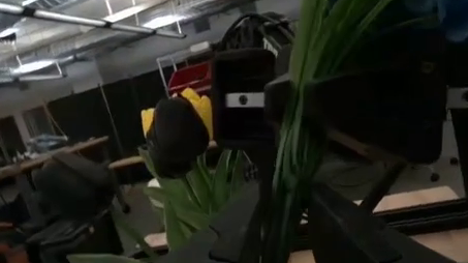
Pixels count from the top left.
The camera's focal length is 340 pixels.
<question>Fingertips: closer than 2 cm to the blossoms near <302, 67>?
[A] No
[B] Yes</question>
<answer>[A]</answer>
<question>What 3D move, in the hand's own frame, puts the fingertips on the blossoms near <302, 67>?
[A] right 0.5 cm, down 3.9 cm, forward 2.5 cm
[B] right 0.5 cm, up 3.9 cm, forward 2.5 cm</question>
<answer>[B]</answer>
